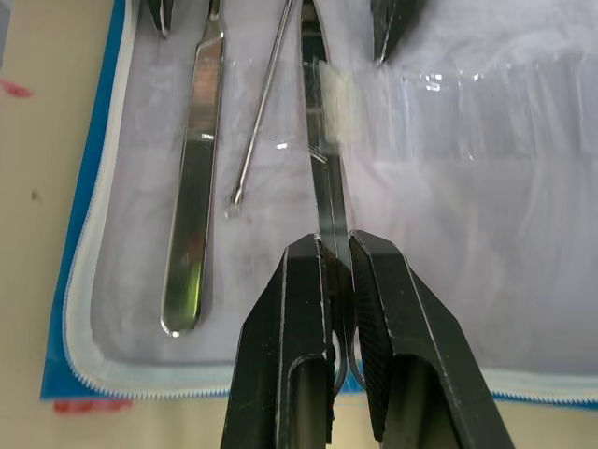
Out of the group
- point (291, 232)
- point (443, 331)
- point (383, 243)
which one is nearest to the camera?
point (443, 331)

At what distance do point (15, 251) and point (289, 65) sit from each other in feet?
0.34

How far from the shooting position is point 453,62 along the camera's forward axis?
0.414ft

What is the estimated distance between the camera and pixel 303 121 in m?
0.12

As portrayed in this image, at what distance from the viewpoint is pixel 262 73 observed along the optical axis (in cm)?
12.2

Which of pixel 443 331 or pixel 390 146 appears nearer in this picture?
pixel 443 331

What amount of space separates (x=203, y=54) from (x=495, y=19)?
3.96 inches

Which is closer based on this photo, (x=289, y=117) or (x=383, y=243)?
(x=383, y=243)

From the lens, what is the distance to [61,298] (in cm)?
10.3

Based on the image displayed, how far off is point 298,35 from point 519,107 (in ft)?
0.26

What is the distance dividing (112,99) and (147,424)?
9.6 centimetres

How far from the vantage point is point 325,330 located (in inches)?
2.44

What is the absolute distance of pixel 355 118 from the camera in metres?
0.12

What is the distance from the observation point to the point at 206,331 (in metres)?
0.10

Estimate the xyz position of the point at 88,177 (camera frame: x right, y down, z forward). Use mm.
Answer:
(-64, -13, 110)

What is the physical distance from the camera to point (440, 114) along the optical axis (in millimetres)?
125

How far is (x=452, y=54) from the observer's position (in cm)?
12.6

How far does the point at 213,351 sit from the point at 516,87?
0.13 metres

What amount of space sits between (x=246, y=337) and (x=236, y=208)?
2.16 inches

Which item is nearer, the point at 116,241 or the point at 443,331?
the point at 443,331

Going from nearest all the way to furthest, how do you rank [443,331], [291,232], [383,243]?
[443,331]
[383,243]
[291,232]

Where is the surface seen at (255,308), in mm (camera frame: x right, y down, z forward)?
(-8, 17, 70)

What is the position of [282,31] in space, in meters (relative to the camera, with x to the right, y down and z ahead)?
(-0.005, -0.065, 0.126)
